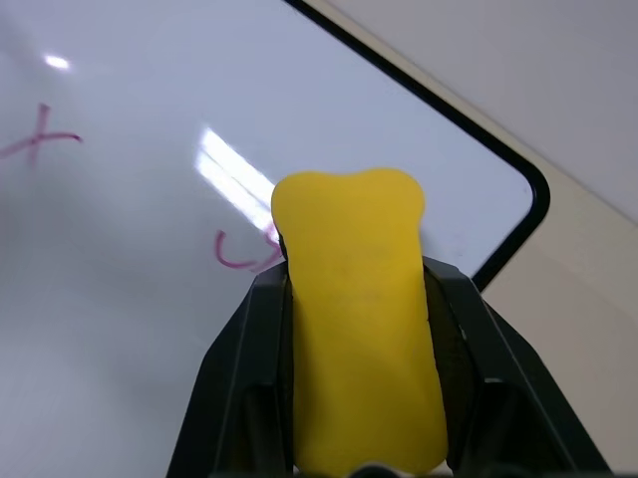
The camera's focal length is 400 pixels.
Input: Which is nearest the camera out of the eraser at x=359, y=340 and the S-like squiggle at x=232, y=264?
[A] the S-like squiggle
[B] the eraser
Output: [B]
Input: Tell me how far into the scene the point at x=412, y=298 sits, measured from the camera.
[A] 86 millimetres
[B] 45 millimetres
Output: [A]
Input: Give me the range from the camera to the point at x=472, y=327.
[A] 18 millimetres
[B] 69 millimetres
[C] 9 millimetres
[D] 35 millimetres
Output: [B]
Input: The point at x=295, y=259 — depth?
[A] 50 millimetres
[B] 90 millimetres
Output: [B]
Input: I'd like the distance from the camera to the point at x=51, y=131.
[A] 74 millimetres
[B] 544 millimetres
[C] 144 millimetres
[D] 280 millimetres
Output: [C]
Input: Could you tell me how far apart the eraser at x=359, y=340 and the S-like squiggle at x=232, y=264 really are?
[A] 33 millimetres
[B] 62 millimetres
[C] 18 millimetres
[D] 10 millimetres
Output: [B]
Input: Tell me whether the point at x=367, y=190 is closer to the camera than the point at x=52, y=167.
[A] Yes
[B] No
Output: [A]
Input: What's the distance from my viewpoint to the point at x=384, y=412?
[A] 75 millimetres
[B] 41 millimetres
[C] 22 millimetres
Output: [A]
